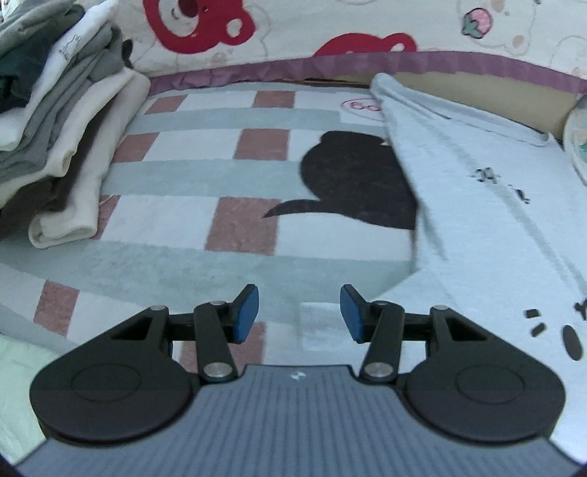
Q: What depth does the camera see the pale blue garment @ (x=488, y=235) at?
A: 26.6 centimeters
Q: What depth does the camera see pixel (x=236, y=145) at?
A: 35.1 centimeters
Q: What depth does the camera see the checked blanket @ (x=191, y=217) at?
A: 28.0 centimeters
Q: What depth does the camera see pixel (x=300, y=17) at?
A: 38.0 centimeters
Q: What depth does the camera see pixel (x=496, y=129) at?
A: 42.7 centimeters
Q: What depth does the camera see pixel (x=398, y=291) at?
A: 22.9 centimeters
